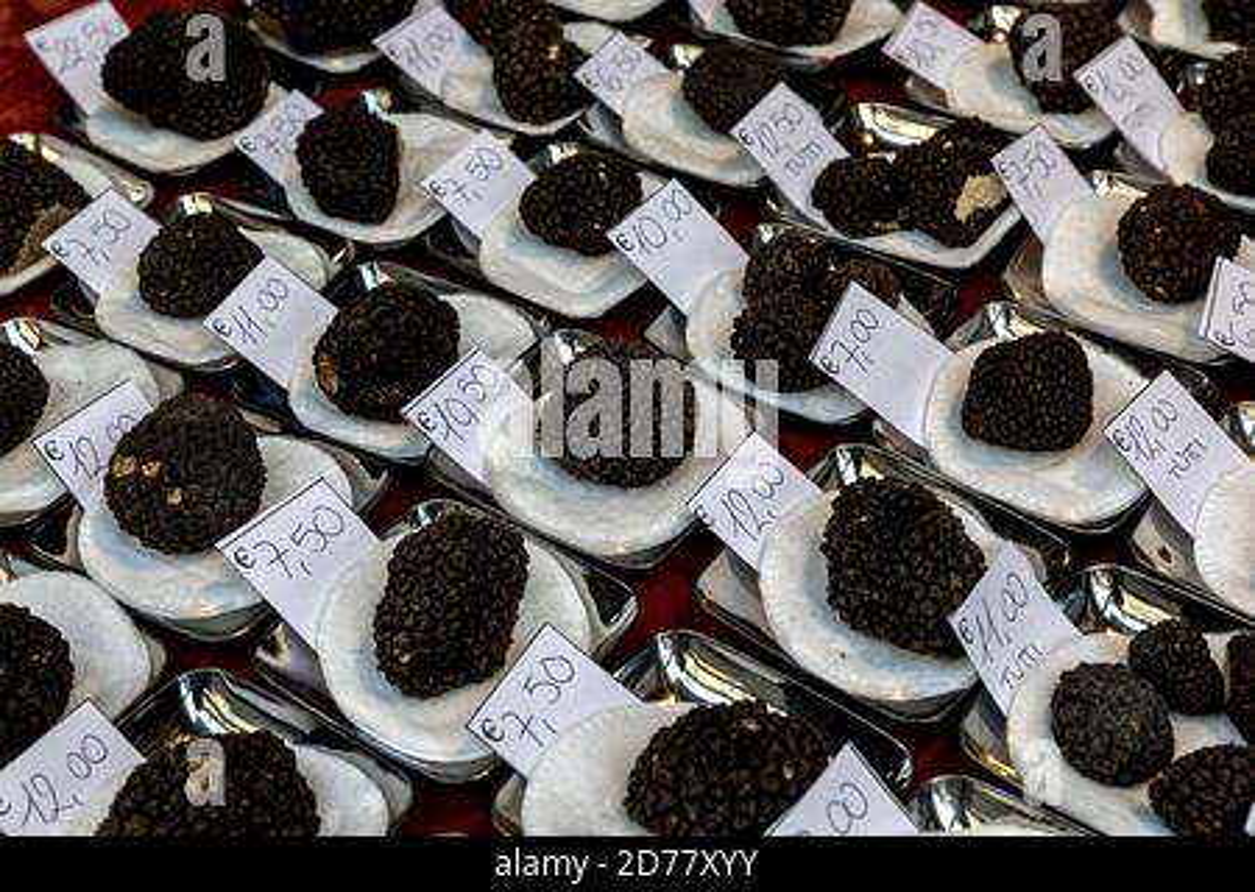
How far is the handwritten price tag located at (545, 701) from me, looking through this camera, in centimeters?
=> around 51.3 centimeters
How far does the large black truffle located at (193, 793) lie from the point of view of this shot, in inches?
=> around 18.7 inches
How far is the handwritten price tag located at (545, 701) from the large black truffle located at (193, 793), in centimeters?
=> around 7.8 centimeters
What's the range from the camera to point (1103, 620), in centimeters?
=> around 53.9 centimeters
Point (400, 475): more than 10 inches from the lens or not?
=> yes
